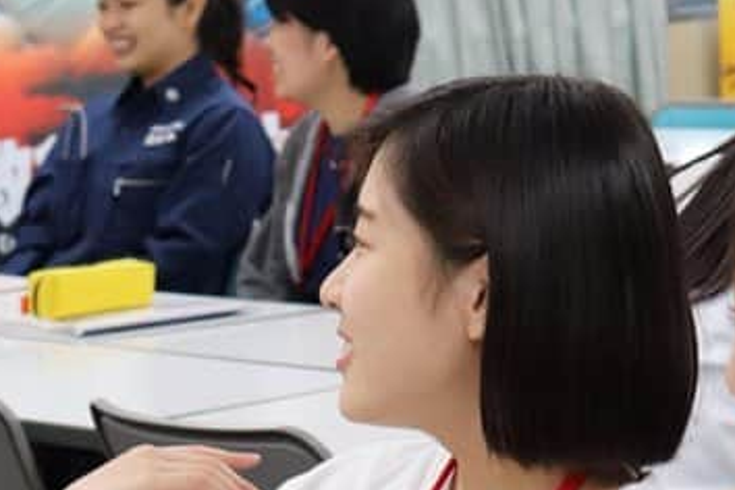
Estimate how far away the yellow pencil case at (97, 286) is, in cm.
466.0
